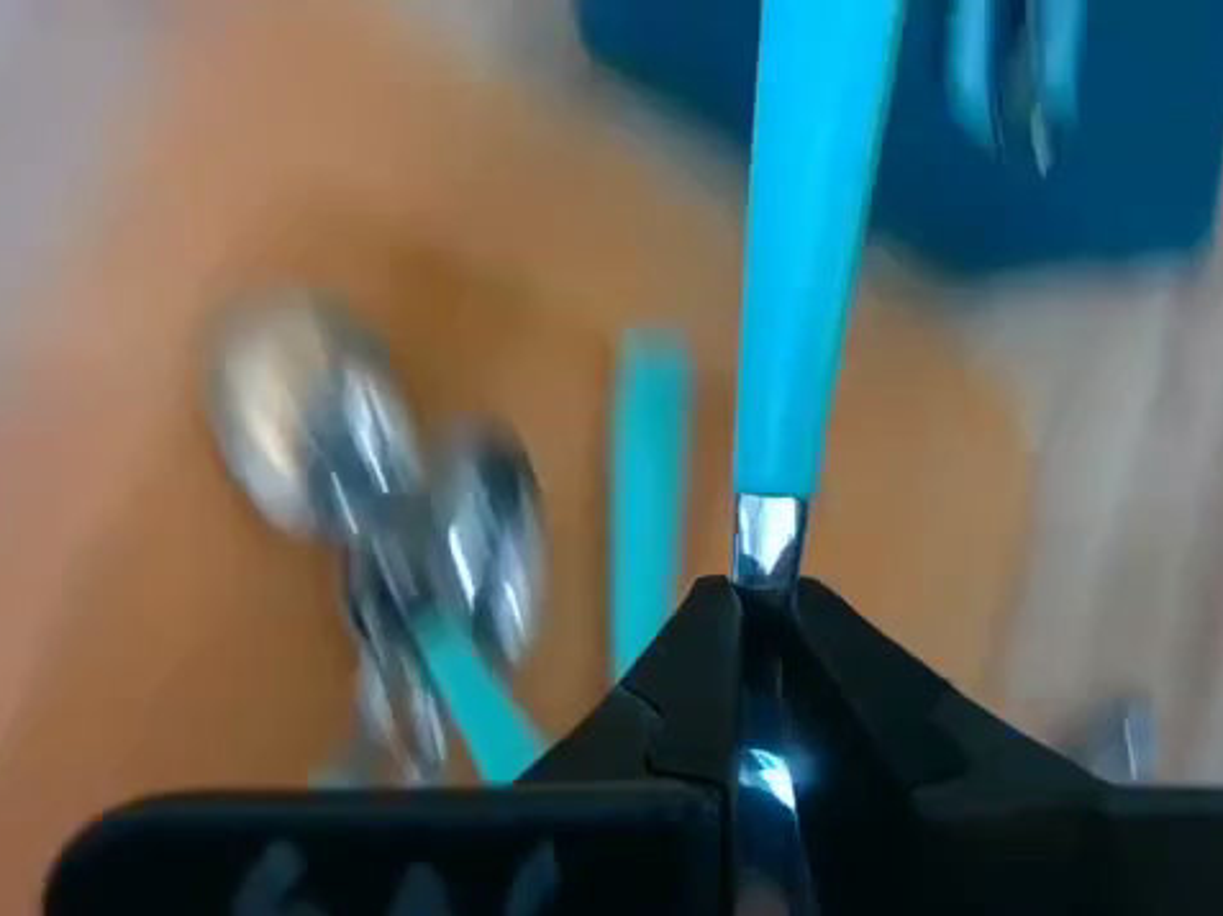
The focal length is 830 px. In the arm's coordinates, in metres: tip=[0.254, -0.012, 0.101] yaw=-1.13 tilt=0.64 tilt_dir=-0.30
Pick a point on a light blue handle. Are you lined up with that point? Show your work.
Light blue handle: at (503, 740)
Where the gripper would land if lowered vertically: (540, 589)
Error right in the image ≈ -0.010 m
Error up in the image ≈ -0.034 m
Image right, in the arm's axes = (cos(yaw), sin(yaw)) = (cos(-1.13), sin(-1.13)) = (0.427, -0.904)
Image up, in the arm's axes = (-sin(yaw), cos(yaw)) = (0.904, 0.427)
Move = error right * image right + error up * image up = -0.010 * (0.427, -0.904) + (-0.034) * (0.904, 0.427) = (-0.035, -0.005) m
New position = tip + move = (0.254, -0.012) + (-0.035, -0.005) = (0.219, -0.017) m
Distance to move = sqrt((-0.035)^2 + (-0.005)^2) = 0.035 m
Lined up (within 0.02 m)? 0.035 >= 0.02, so no
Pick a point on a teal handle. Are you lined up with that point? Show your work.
Teal handle: at (657, 381)
Where the gripper would land if lowered vertically: (540, 589)
Error right in the image ≈ 0.033 m
Error up in the image ≈ 0.054 m
Image right, in the arm's axes = (cos(yaw), sin(yaw)) = (cos(-1.13), sin(-1.13)) = (0.427, -0.904)
Image up, in the arm's axes = (-sin(yaw), cos(yaw)) = (0.904, 0.427)
Move = error right * image right + error up * image up = 0.033 * (0.427, -0.904) + 0.054 * (0.904, 0.427) = (0.063, -0.007) m
New position = tip + move = (0.254, -0.012) + (0.063, -0.007) = (0.317, -0.019) m
Distance to move = sqrt(0.063^2 + (-0.007)^2) = 0.063 m
Lined up (within 0.02 m)? 0.063 >= 0.02, so no
